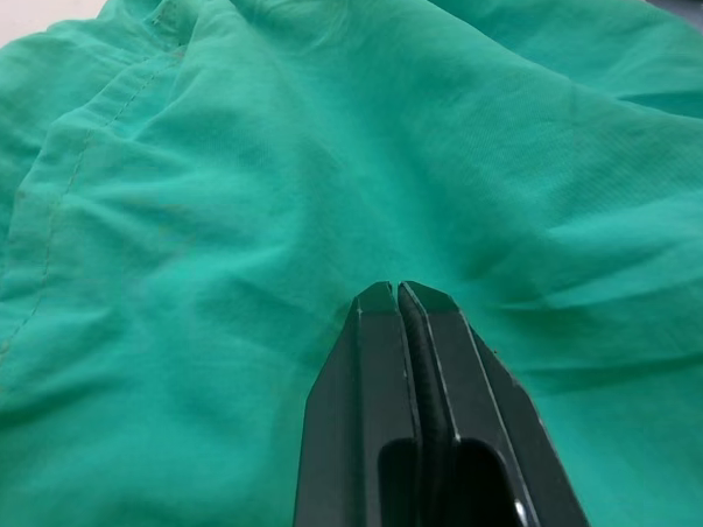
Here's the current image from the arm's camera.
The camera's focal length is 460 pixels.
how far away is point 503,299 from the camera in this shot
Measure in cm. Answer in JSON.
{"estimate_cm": 9.1}
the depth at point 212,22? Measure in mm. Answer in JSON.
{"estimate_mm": 146}
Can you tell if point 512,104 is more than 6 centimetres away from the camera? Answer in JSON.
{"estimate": true}
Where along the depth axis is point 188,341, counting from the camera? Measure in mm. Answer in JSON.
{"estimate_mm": 82}
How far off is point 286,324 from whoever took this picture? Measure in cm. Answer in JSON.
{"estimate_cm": 8.9}
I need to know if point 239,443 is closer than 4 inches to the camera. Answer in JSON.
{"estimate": true}
